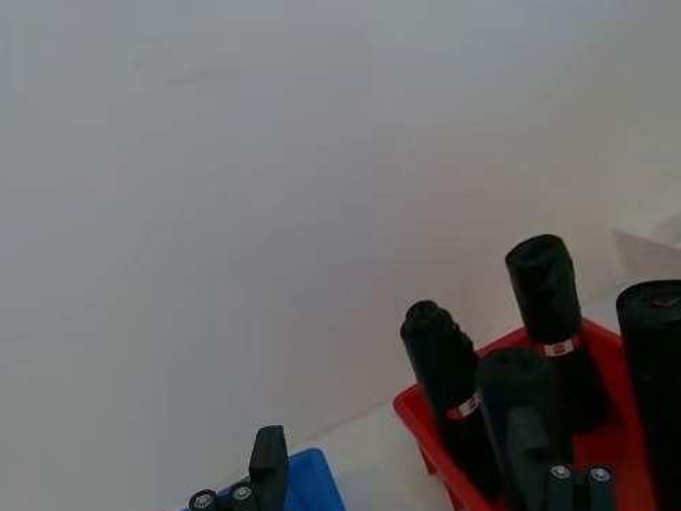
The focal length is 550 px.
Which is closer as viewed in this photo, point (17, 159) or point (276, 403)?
point (17, 159)

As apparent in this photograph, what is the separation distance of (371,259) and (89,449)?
299mm

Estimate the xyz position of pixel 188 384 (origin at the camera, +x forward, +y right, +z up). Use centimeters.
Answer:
(49.5, -13.4, -11.5)

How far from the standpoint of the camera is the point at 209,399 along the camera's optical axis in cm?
50.4

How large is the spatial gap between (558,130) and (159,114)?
36.8 centimetres

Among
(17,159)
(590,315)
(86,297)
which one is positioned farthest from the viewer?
(590,315)

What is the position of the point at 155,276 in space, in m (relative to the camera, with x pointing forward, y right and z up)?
(0.465, -0.153, -0.017)

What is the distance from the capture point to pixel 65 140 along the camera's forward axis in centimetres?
42.4

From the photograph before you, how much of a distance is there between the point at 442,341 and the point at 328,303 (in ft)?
0.594

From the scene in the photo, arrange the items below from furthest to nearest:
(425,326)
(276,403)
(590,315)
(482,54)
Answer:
(590,315) → (276,403) → (482,54) → (425,326)

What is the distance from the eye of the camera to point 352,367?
0.534 m

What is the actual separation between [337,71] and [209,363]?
0.913 ft

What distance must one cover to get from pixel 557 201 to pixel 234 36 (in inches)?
13.60

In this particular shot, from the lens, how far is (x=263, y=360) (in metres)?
0.507

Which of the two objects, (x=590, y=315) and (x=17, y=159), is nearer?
(x=17, y=159)

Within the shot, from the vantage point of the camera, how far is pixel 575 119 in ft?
1.732

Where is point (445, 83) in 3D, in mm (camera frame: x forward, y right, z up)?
(486, 94, 154)

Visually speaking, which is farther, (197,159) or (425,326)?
(197,159)

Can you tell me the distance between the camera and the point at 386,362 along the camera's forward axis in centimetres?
54.3

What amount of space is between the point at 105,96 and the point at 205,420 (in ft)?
0.952

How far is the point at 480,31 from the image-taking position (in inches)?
18.98

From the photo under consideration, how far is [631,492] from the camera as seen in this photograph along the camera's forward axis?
0.361 m

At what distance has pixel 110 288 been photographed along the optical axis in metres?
0.457
